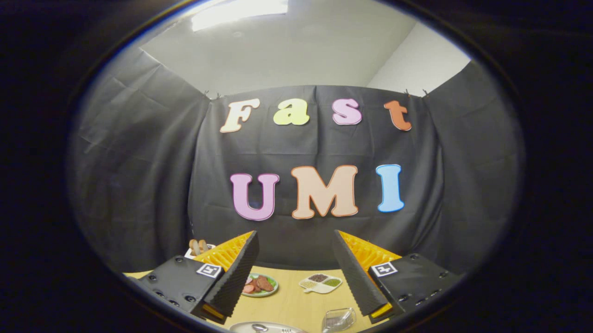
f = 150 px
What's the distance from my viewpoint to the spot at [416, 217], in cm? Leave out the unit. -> 60.4
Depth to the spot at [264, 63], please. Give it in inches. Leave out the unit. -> 58.8
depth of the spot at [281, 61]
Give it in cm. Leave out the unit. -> 148.0
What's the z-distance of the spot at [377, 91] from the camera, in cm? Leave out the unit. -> 78.4
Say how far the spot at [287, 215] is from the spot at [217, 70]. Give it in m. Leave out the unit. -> 2.350
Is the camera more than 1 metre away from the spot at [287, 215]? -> No.
